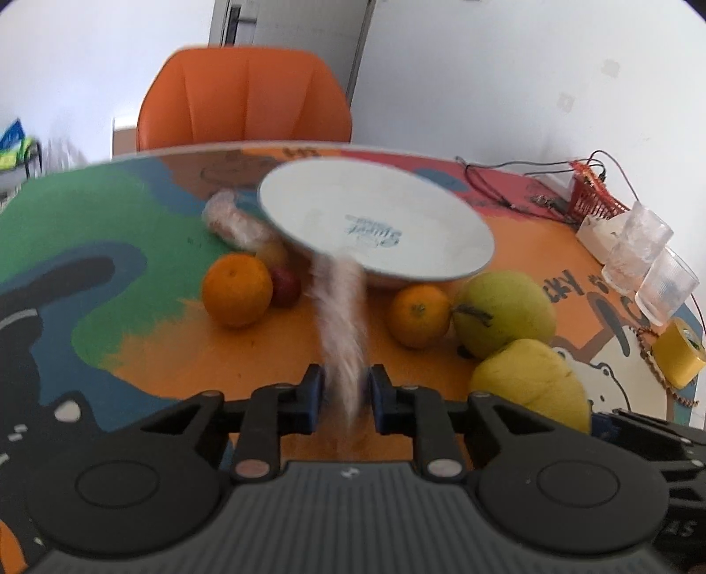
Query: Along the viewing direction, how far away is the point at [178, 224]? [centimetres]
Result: 25.7 cm
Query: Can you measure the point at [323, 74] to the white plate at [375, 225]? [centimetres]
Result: 56.7 cm
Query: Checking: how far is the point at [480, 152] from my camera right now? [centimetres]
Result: 104.2 cm
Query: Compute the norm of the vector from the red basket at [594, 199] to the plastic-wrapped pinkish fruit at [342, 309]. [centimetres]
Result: 64.7 cm
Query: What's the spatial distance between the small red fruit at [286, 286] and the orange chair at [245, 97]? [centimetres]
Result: 64.2 cm
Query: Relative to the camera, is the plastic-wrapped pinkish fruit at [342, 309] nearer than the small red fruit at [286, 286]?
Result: yes
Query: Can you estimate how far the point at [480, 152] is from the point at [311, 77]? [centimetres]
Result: 69.3 cm
